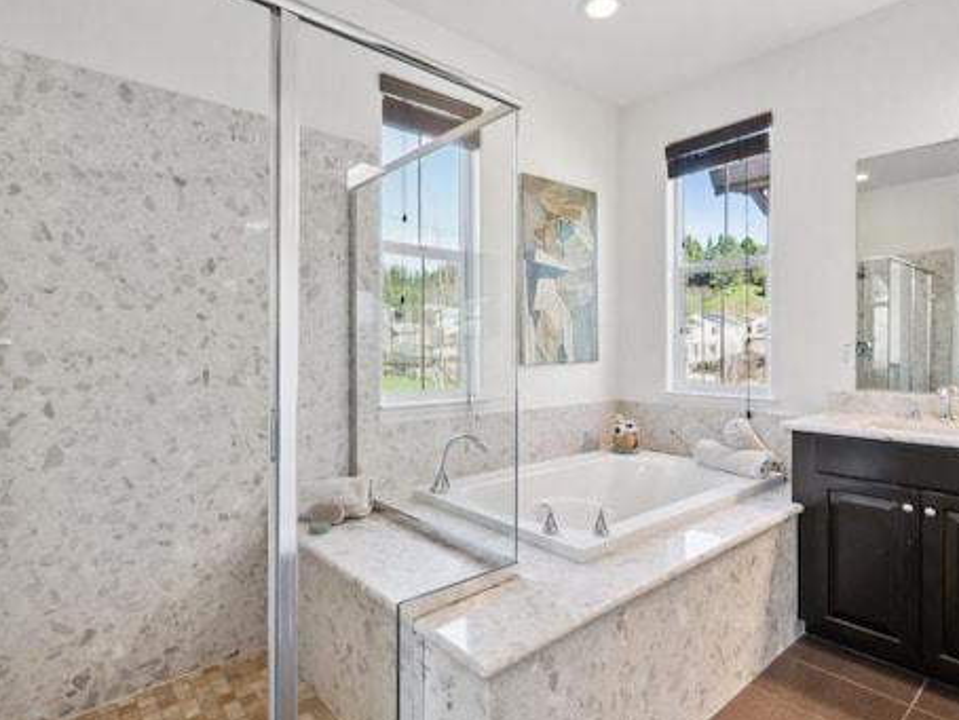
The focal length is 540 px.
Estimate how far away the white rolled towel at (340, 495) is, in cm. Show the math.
Edges: (298, 497), (372, 497)
Actual size ≈ 21.8 cm
Apparent size = 372 − 298 = 74 px
Depth = focal length × actual size ÷ apparent size = 540 × 21.8 ÷ 74 = 159.1 cm
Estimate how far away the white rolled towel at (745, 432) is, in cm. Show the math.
Edges: (721, 441), (768, 445)
Actual size ≈ 24.1 cm
Apparent size = √((768 − 721)² + (445 − 441)²) = 47 px
Depth = focal length × actual size ÷ apparent size = 540 × 24.1 ÷ 47 = 276.9 cm
